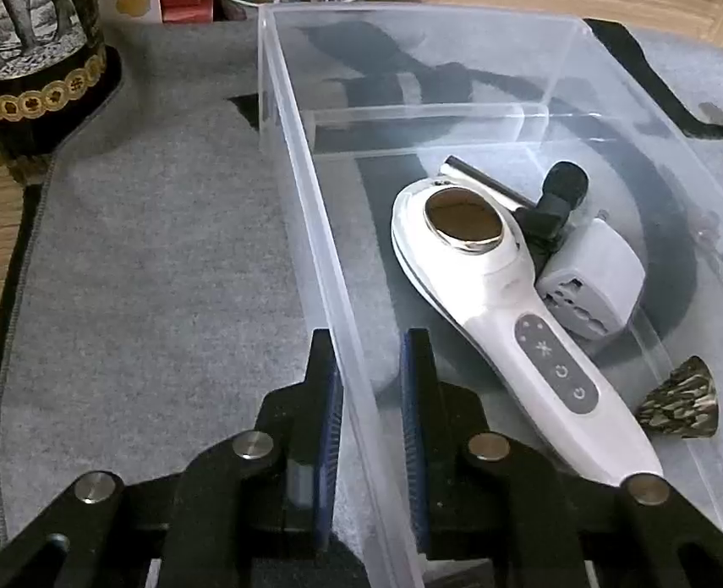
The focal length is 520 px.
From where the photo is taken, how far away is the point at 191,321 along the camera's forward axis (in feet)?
0.632

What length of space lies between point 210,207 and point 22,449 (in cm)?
13.1

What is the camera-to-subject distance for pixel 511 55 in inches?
8.96

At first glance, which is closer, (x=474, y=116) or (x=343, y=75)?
(x=343, y=75)

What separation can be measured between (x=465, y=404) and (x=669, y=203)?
0.160 m

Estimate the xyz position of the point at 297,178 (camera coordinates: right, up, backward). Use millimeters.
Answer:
(-18, 31, -138)

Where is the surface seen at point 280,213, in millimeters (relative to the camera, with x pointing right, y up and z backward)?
(-36, 35, -224)

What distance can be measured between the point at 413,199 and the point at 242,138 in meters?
0.103

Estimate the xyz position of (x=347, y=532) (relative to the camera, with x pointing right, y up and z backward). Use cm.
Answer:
(-0.5, -7.7, -15.5)

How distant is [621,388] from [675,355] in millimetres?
36

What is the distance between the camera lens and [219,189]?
227 mm

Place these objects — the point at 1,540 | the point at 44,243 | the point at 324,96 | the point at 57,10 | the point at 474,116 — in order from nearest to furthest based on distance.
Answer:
the point at 1,540, the point at 57,10, the point at 44,243, the point at 324,96, the point at 474,116

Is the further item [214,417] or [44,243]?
[44,243]

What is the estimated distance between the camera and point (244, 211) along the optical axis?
0.223 metres

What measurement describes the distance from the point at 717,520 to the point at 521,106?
226 mm

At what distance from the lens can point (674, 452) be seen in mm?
180

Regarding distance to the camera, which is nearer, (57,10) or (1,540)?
(1,540)

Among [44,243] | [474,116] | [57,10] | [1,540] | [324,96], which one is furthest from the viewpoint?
[474,116]

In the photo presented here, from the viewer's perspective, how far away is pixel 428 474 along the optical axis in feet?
0.260

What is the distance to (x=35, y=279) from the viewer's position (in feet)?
0.628

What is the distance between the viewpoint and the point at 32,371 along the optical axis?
0.172 metres

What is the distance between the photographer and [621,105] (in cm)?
20.7
